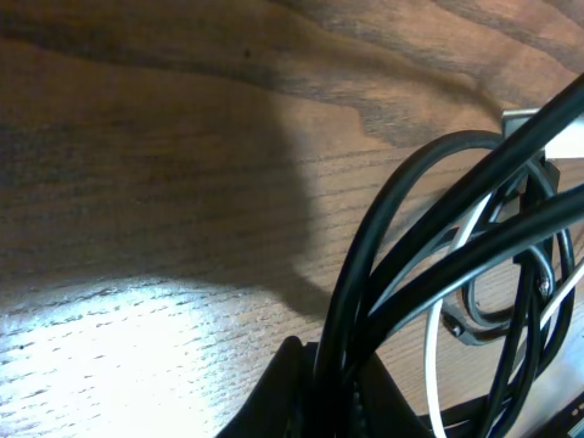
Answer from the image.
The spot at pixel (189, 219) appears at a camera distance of 86 millimeters.
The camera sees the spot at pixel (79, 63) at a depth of 64 millimeters.
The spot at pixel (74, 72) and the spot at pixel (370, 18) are 59 millimeters apart.
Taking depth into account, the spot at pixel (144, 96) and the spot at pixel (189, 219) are 27 millimeters apart.
